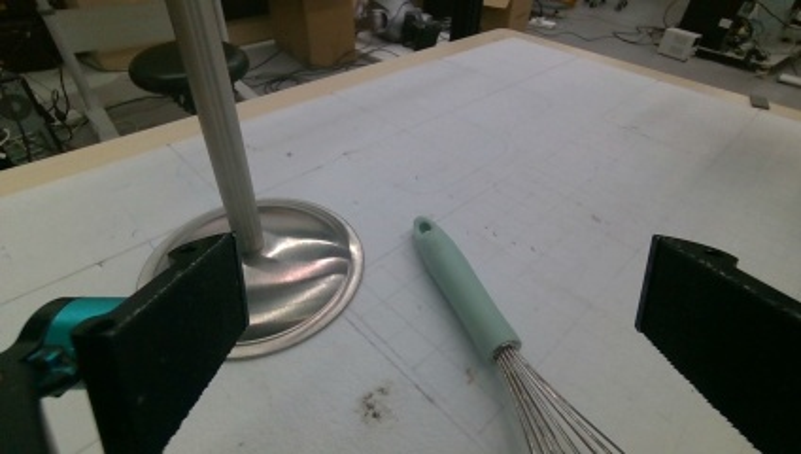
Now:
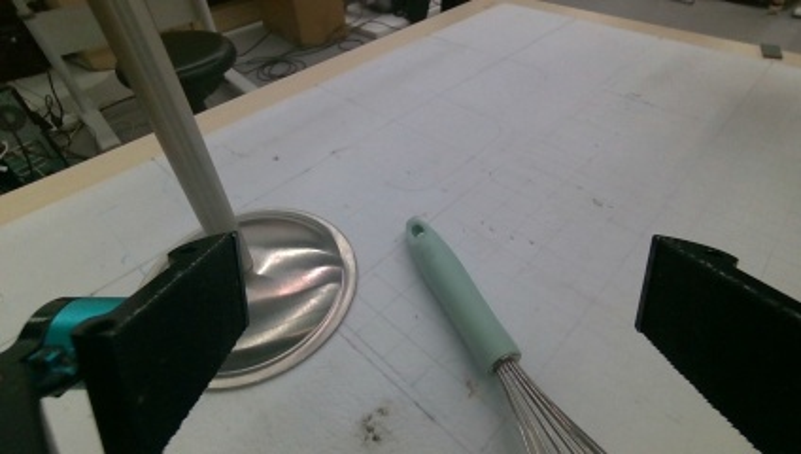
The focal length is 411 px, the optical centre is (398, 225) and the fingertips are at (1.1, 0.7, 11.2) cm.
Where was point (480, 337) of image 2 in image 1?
[482, 327]
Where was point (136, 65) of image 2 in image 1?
[196, 57]
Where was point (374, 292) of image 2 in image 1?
[380, 282]
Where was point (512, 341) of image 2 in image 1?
[514, 331]
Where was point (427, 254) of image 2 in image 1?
[434, 248]
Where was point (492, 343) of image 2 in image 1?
[493, 332]
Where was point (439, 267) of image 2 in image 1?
[444, 262]
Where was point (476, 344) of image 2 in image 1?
[478, 333]
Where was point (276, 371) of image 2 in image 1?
[280, 346]
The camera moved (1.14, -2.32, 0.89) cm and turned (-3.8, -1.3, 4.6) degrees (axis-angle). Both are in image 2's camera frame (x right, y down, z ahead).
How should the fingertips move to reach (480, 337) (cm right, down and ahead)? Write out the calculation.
Same point in image 1: (482, 327)
Lens distortion: small
Corrected for the turn = (482, 327) rotated by (3.8, 1.3, -4.6) degrees = (497, 292)
Disparity in y = 292 - 337 = -45 px
Pixels from centre = 292 - 225 = 67 px
Depth = (focal length * move down - pixels from centre * move ahead) / disparity = (411 * (-2.32) - 67 * 0.89) / (-45) = (-953.52 - 59.63) / (-45) = -1013.15 / (-45) = 22.5 cm
Right of the camera = (x - centre x) * depth / focal length = (480 - 398) * 22.5 / 411 = 4.5 cm
Down from the camera = (y - centre y) * depth / focal length = (337 - 225) * 22.5 / 411 = 6.1 cm
From the fingertips = (right, down, depth) - fingertips = (4.5, 6.1, 22.5) - (1.1, 0.7, 11.2) = (3.4, 5.4, 11.3) cm
If I closed now, would that point be between the fingertips? no
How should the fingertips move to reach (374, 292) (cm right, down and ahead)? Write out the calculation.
Same point in image 1: (380, 282)
Lens distortion: small
Corrected for the turn = (380, 282) rotated by (3.8, 1.3, -4.6) degrees = (393, 255)
Disparity in y = 255 - 292 = -37 px
Pixels from centre = 255 - 225 = 30 px
Depth = (focal length * move down - pixels from centre * move ahead) / disparity = (411 * (-2.32) - 30 * 0.89) / (-37) = (-953.52 - 26.7) / (-37) = -980.22 / (-37) = 26.5 cm
Right of the camera = (x - centre x) * depth / focal length = (374 - 398) * 26.5 / 411 = -1.5 cm
Down from the camera = (y - centre y) * depth / focal length = (292 - 225) * 26.5 / 411 = 4.3 cm
From the fingertips = (right, down, depth) - fingertips = (-1.5, 4.3, 26.5) - (1.1, 0.7, 11.2) = (-2.6, 3.6, 15.3) cm
If I closed now, would that point be between the fingertips? no
